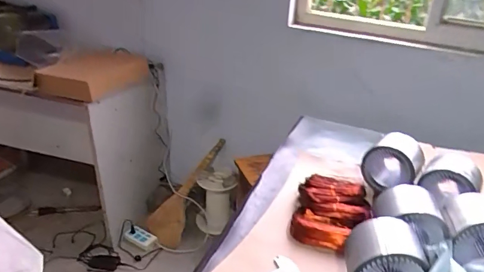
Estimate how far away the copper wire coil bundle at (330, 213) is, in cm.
101.1
